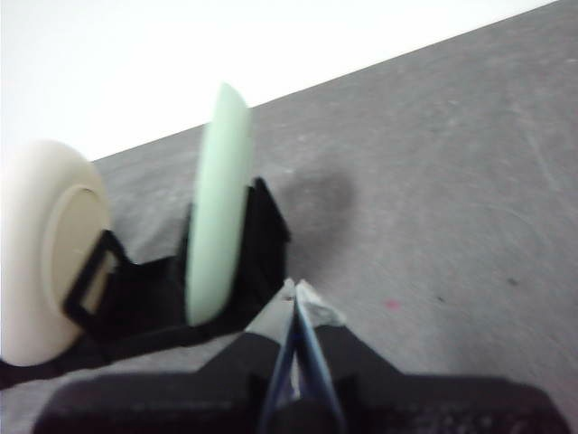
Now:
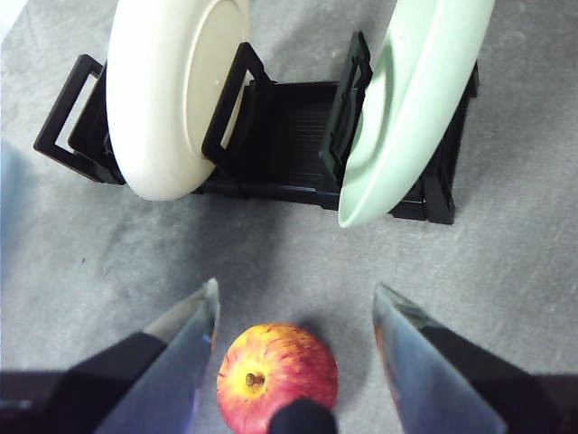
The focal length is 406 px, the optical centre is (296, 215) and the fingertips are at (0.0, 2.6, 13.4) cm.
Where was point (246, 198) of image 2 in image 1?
[109, 364]
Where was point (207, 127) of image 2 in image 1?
[67, 287]
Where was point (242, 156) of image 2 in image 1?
[107, 324]
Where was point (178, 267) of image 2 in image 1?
out of view
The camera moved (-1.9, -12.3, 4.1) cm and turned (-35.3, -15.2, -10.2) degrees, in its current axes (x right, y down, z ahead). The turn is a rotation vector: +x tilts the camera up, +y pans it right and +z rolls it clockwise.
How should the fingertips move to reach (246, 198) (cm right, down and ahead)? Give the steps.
Match in image 1: (109, 364)
Lens distortion: small
With the camera's turn undone = (109, 364) rotated by (35.3, 15.2, 10.2) degrees = (232, 80)
Shift in y = 80 - 198 = -118 px
Pixels from centre = 80 - 215 = -135 px
Depth = (focal length * move down - pixels from centre * move ahead) / shift = (406 * (-12.3) - (-135) * 4.1) / (-118) = (-4993.8 - (-553.5)) / (-118) = -4440.3 / (-118) = 37.6 cm
Right of the camera = (x - centre x) * depth / focal length = (246 - 296) * 37.6 / 406 = -4.6 cm
Down from the camera = (y - centre y) * depth / focal length = (198 - 215) * 37.6 / 406 = -1.6 cm
Offset = (right, down, depth) - fingertips = (-4.6, -1.6, 37.6) - (0.0, 2.6, 13.4) = (-4.6, -4.2, 24.2) cm
Would closing now pinch that exact spot? no
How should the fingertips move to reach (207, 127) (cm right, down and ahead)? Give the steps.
Match in image 1: (67, 287)
Lens distortion: small
With the camera's turn undone = (67, 287) rotated by (35.3, 15.2, 10.2) degrees = (192, -5)
Shift in y = -5 - 127 = -132 px
Pixels from centre = -5 - 215 = -220 px
Depth = (focal length * move down - pixels from centre * move ahead) / shift = (406 * (-12.3) - (-220) * 4.1) / (-132) = (-4993.8 - (-902)) / (-132) = -4091.8 / (-132) = 31.0 cm
Right of the camera = (x - centre x) * depth / focal length = (207 - 296) * 31.0 / 406 = -6.8 cm
Down from the camera = (y - centre y) * depth / focal length = (127 - 215) * 31.0 / 406 = -6.7 cm
Offset = (right, down, depth) - fingertips = (-6.8, -6.7, 31.0) - (0.0, 2.6, 13.4) = (-6.8, -9.3, 17.6) cm
Would closing now pinch that exact spot? no
